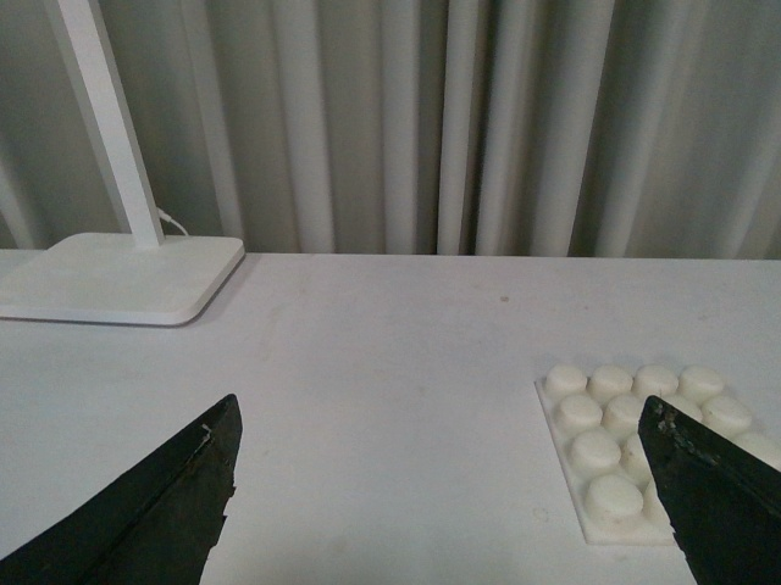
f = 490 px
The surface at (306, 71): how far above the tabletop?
190 millimeters.
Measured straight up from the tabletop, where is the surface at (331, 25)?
231 millimeters.
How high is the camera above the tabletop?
247 millimeters.
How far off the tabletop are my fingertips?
176 millimeters.
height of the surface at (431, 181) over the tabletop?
72 millimeters.
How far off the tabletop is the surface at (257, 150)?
104 millimeters.
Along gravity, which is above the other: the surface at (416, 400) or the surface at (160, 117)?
The surface at (160, 117).
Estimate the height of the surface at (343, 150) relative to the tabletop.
104 millimeters.
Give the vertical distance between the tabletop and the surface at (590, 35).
225 millimeters.
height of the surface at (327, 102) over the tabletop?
157 millimeters.
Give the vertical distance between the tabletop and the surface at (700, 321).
0 millimeters.
